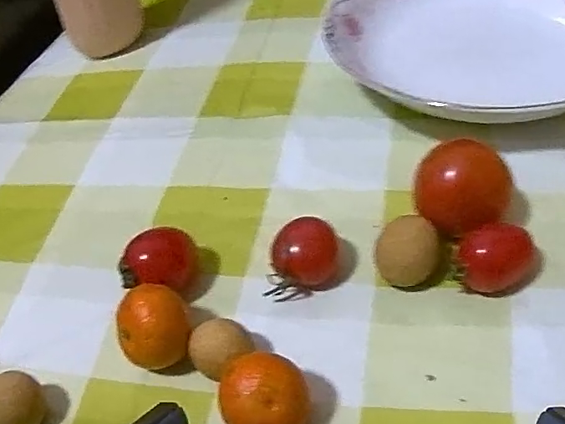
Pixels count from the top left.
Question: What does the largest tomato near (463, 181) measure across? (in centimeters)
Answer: 4.2 cm.

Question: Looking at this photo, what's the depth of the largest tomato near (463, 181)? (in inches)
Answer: 10.0 in.

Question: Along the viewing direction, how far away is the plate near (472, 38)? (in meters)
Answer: 0.368 m.

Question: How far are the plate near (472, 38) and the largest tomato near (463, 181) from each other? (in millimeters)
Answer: 161 mm.

